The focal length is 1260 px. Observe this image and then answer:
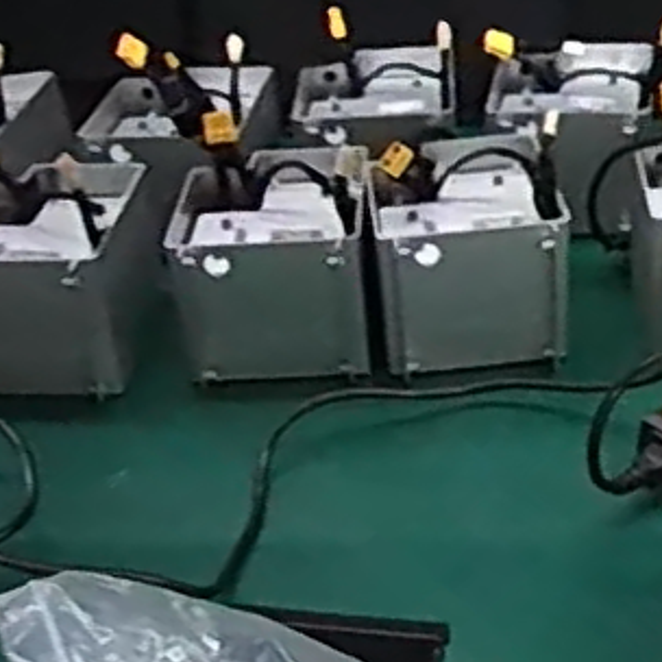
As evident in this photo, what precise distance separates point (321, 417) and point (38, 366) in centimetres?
19.3

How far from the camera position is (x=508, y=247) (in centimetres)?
80.8

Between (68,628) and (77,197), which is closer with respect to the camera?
(68,628)

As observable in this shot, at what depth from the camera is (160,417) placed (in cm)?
85.4

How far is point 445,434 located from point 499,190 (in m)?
0.212

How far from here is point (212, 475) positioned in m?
0.771

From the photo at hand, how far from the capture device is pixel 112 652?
494 millimetres

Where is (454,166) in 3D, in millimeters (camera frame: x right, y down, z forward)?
(87, -115, 897)

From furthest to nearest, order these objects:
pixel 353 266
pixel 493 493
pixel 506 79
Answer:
pixel 506 79 > pixel 353 266 > pixel 493 493

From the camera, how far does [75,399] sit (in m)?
0.860

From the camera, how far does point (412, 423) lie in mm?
799

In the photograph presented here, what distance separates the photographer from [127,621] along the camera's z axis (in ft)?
1.646

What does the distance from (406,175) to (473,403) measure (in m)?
0.185

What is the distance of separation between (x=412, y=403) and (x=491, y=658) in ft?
0.709

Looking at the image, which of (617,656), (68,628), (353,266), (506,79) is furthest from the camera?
(506,79)

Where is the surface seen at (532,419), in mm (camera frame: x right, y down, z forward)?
(123, 54, 764)

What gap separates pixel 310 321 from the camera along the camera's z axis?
845 mm

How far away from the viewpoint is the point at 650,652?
616 mm

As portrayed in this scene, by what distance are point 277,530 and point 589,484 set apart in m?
0.185

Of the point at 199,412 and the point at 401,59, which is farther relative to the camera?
the point at 401,59

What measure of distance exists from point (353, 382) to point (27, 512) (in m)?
0.242

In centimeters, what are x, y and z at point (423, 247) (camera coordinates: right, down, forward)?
(5.9, -5.3, 81.1)

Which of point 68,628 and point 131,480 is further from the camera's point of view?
point 131,480
